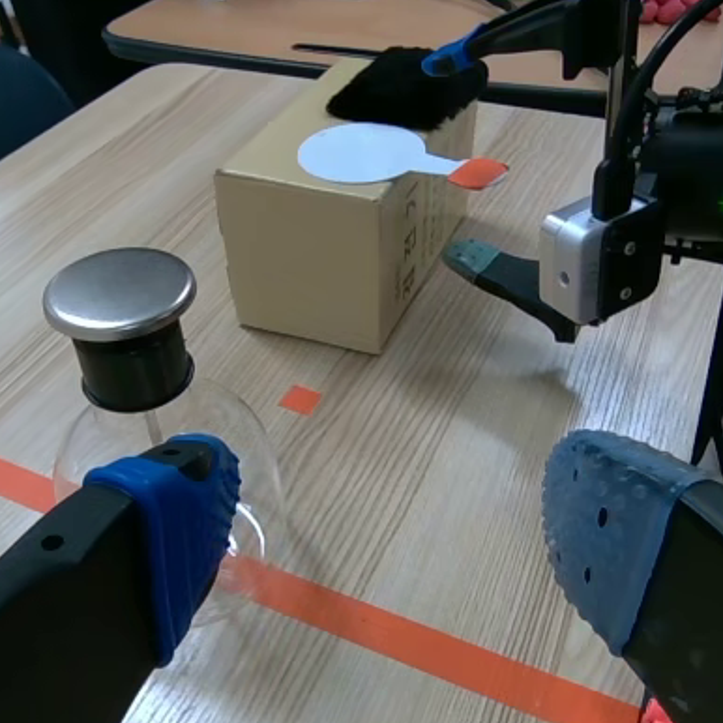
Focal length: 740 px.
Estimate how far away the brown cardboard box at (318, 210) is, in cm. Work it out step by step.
Real size ≈ 13.2 cm
Edge pixels: (252, 138), (406, 305)
Size in the image = √((406 - 252)² + (305 - 138)²) = 227 px
Distance from the camera = focal length × real size / size in the image = 740 × 13.2 / 227 = 43.0 cm
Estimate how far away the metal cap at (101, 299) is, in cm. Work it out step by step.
Real size ≈ 4.9 cm
Edge pixels: (45, 313), (194, 276)
Size in the image = √((194 - 45)² + (313 - 276)²) = 154 px
Distance from the camera = focal length × real size / size in the image = 740 × 4.9 / 154 = 23.5 cm
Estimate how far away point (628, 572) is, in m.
0.11
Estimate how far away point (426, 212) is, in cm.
44.7
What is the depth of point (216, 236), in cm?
54.3
